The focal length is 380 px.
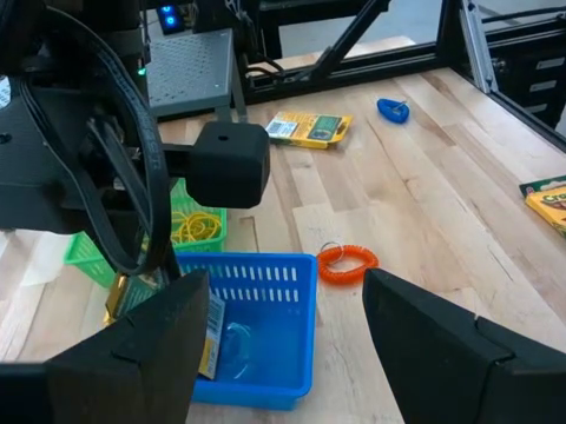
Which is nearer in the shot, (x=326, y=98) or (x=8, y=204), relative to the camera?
(x=8, y=204)

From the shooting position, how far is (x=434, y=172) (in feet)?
1.51

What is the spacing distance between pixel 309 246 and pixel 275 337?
107 mm

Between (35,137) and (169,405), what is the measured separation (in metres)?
0.13

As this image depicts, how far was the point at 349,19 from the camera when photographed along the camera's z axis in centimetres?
97.3

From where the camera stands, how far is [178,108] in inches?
14.56

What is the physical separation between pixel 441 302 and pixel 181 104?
33.7 centimetres

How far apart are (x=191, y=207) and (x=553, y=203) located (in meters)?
0.37

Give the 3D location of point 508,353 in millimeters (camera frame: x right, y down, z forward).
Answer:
(36, 23, 63)

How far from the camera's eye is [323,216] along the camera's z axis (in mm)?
422

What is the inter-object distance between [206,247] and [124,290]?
87mm

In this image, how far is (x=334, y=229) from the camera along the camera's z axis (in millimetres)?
406

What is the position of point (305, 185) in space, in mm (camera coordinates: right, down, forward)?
(27, -32, 467)

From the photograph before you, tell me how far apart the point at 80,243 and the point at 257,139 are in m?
0.24

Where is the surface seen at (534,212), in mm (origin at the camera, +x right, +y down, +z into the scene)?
(248, 1, 396)

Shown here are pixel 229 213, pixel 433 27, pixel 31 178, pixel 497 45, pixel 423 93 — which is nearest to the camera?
pixel 31 178

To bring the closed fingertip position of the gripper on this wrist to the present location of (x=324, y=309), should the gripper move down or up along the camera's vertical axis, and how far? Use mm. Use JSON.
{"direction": "down", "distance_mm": 64}

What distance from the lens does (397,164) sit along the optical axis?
1.571 feet

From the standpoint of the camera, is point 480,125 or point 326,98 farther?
point 326,98

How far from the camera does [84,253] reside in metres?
0.36

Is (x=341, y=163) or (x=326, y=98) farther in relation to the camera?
(x=326, y=98)

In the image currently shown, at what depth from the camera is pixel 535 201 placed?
39.4 centimetres

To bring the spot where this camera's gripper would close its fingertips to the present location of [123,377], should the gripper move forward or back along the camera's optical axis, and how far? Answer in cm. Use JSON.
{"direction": "back", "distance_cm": 5.9}

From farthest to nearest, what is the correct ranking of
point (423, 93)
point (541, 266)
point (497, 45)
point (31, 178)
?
point (497, 45), point (423, 93), point (541, 266), point (31, 178)

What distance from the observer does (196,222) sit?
412 millimetres

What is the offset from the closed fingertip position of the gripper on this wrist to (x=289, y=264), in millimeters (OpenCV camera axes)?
(3, 22, 199)

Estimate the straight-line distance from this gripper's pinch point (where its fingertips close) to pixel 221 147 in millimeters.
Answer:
108
